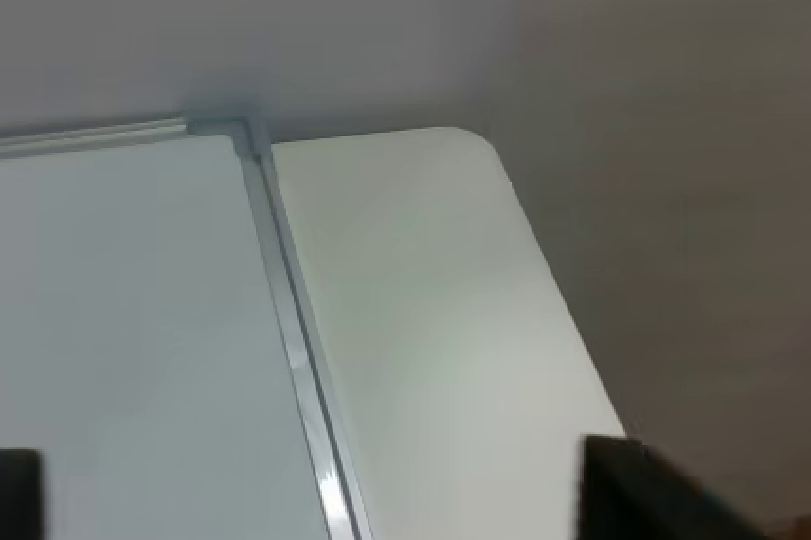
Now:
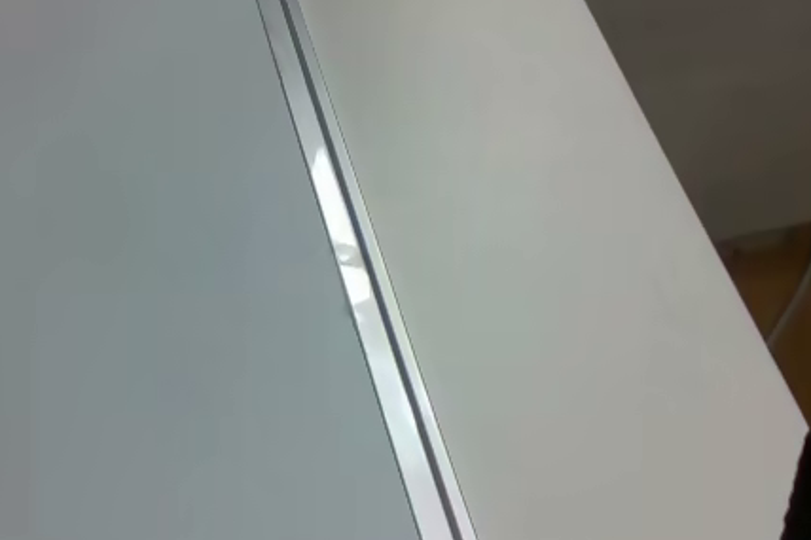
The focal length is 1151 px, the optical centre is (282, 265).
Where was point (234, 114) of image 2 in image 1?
[266, 507]
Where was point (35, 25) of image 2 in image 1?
[75, 401]
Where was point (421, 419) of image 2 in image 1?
out of view
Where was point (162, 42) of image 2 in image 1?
[198, 422]
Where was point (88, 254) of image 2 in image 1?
out of view
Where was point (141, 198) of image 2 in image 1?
out of view
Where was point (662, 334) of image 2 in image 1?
out of view
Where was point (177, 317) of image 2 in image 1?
out of view
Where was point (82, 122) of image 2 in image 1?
[117, 511]
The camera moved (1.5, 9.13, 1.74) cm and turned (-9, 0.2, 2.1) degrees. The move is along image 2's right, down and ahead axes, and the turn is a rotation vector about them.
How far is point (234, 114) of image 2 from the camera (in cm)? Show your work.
Same point in image 1: (266, 507)
Lens distortion: small
Without the rotation = (266, 507) rotated by (9, -0.2, -2.1) degrees = (268, 323)
Disparity in y = 323 - 114 = 209 px
Pixels from centre = 323 - 265 = 58 px
Depth = (focal length * move down - pixels from centre * move ahead) / disparity = (1151 * 9.13 - 58 * 1.74) / 209 = (10508.63 - 100.92) / 209 = 10407.71 / 209 = 49.8 cm
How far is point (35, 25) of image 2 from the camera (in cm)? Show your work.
Same point in image 1: (75, 401)
Lens distortion: small
Without the rotation = (75, 401) rotated by (9, -0.2, -2.1) degrees = (74, 227)
Disparity in y = 227 - 25 = 202 px
Pixels from centre = 227 - 265 = -38 px
Depth = (focal length * move down - pixels from centre * move ahead) / disparity = (1151 * 9.13 - (-38) * 1.74) / 202 = (10508.63 - (-66.12)) / 202 = 10574.75 / 202 = 52.4 cm
